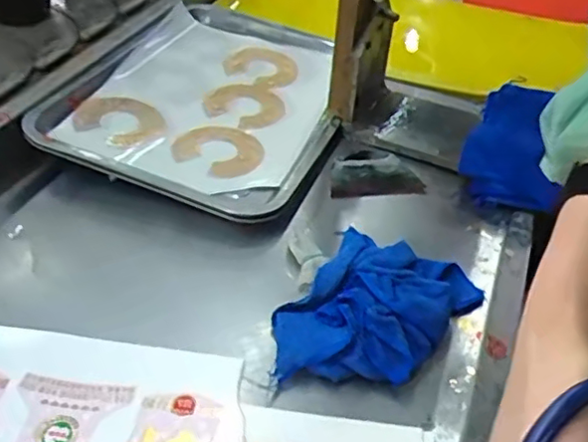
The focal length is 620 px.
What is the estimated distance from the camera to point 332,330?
428mm

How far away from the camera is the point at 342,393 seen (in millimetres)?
416

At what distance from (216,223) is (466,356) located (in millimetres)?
222

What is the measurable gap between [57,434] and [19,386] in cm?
4.7

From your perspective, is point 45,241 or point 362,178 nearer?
point 45,241

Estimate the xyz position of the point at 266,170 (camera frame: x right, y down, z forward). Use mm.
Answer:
(-26, -46, 577)

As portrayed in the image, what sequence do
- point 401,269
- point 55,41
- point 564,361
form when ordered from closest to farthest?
point 564,361, point 401,269, point 55,41

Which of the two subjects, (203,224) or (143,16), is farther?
(143,16)

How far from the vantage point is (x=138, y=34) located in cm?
70.5

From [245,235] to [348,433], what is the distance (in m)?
0.190

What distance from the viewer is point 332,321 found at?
43.6 cm

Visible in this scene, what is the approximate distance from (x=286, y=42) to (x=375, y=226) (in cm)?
32.9

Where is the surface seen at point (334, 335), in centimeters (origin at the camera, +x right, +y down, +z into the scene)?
(2.8, 7.8, 42.2)

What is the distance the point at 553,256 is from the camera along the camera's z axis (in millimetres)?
304

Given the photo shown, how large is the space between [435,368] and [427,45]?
53.4 cm

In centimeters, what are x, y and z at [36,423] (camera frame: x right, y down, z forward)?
(-16.0, 12.5, 38.5)

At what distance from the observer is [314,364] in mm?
415

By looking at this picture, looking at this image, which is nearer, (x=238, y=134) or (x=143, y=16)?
(x=238, y=134)

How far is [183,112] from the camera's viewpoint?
26.49 inches

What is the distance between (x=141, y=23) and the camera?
2.398 ft

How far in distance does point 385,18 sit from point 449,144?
0.471ft

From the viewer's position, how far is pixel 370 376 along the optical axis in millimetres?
418

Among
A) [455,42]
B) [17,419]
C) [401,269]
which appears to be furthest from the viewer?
[455,42]
